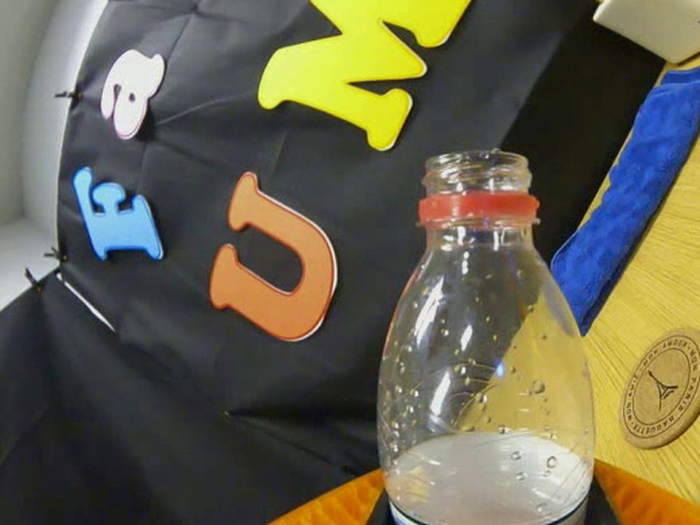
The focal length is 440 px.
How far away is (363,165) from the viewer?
0.634 metres

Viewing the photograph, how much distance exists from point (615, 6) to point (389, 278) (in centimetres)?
55.3

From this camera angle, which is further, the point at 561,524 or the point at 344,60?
the point at 344,60

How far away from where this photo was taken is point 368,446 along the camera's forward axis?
764 mm

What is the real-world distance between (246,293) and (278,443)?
333mm

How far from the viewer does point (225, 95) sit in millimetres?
718

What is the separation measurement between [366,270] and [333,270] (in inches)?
2.24

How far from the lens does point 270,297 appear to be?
76.2 cm

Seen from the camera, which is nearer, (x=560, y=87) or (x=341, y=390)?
(x=560, y=87)

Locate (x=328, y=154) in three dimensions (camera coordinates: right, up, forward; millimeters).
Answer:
(-42, 190, 657)

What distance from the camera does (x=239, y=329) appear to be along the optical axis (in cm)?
81.4

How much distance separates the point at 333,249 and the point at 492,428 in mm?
603

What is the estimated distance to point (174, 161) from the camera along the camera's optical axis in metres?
0.815

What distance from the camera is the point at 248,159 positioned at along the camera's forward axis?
2.392 ft

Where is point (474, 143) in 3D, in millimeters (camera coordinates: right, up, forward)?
(164, 191, 560)

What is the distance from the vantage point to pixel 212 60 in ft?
2.359

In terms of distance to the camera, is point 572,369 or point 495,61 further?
point 495,61
